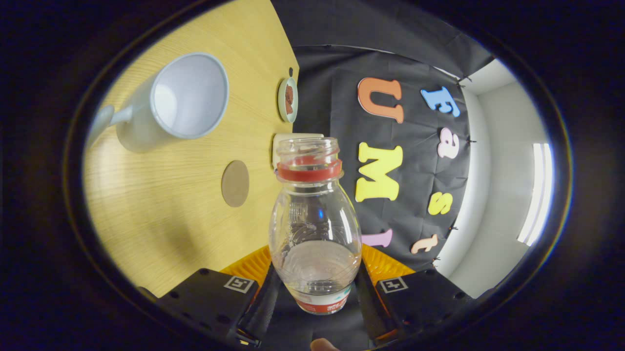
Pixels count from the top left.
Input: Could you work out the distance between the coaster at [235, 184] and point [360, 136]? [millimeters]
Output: 703
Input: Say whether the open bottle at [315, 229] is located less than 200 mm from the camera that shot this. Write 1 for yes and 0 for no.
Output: 1
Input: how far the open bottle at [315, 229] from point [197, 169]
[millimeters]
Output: 202
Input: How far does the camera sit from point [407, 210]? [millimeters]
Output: 902
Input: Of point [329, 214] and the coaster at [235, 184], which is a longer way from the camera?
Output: coaster at [235, 184]
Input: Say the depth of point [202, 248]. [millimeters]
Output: 178
